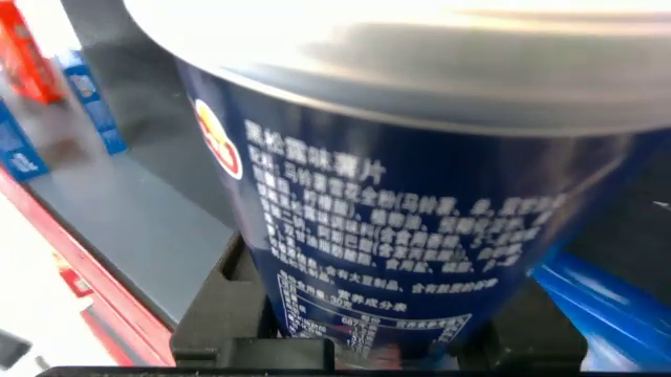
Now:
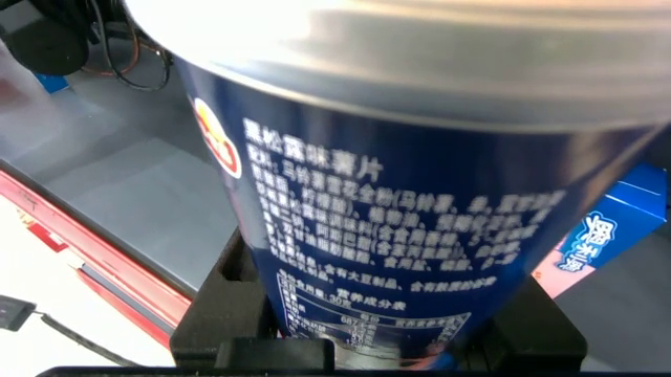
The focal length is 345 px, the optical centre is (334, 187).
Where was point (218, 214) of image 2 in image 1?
hidden
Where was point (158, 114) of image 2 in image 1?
[204, 185]
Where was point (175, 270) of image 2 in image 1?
hidden
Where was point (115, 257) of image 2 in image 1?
[148, 321]
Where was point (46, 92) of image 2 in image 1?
[108, 153]
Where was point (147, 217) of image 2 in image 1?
[183, 285]
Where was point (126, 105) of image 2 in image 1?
[176, 172]
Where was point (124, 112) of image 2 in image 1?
[173, 179]
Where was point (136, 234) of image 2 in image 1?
[172, 301]
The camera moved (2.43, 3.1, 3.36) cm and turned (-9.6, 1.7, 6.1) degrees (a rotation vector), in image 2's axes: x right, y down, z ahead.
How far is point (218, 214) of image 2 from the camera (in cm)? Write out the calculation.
In image 1: hidden, so can't triangulate
Depth by eye ≈ 34.7 cm
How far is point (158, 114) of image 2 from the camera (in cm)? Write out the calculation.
In image 1: (204, 185)
Lens distortion: small
Corrected for the turn = (204, 185) rotated by (9.6, -1.7, -6.1) degrees = (188, 141)
Parallax in x = 188 − 158 = 30 px
Pixels from centre = 188 − 334 = -146 px
Depth = (focal length × move right − pixels from centre × move ahead) / parallax = (345 × 2.43 − (-146) × 3.36) / 30 = (838.35 − (-490.56)) / 30 = 1328.91 / 30 = 44.3 cm
